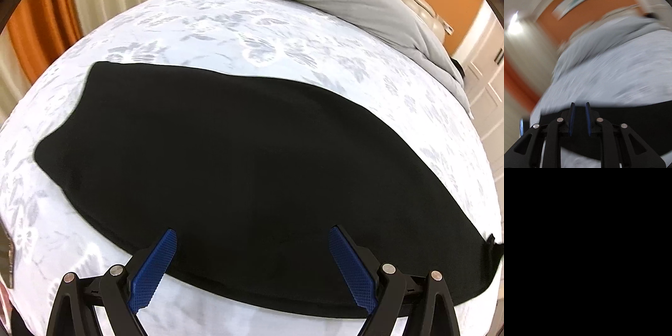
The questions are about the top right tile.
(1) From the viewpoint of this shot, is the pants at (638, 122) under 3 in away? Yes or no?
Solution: No.
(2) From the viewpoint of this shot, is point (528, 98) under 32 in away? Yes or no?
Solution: No.
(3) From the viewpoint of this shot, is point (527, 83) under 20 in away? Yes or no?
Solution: No.
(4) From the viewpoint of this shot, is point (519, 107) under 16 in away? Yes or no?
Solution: No.
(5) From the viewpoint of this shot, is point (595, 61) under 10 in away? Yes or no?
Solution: No.
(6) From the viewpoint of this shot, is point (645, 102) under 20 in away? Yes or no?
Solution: Yes.
